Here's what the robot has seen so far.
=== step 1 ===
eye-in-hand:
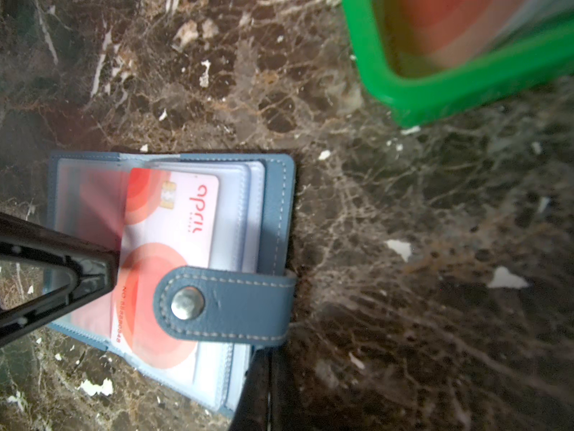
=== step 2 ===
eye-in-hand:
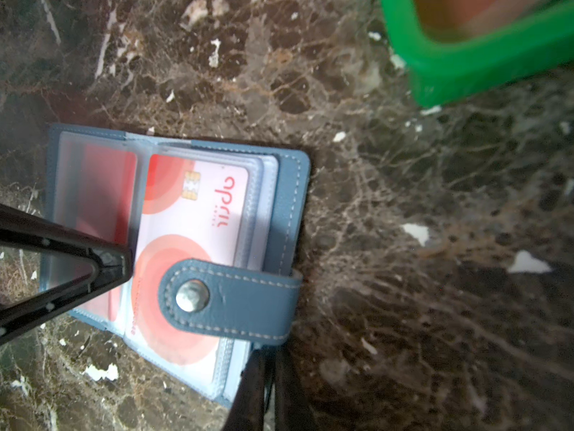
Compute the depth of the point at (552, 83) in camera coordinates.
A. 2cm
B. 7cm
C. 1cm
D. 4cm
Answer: B
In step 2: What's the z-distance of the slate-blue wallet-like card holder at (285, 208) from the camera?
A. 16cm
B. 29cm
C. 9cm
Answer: C
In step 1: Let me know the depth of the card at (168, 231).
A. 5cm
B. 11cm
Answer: B
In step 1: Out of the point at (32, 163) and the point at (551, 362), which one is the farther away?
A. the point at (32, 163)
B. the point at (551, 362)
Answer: A
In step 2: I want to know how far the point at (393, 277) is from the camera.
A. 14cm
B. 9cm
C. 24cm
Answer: B
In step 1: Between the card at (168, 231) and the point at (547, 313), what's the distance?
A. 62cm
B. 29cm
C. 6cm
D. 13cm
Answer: D
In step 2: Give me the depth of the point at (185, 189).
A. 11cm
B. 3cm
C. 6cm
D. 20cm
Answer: A
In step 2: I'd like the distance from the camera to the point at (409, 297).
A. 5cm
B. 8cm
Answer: B
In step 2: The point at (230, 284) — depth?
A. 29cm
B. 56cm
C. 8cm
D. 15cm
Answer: C
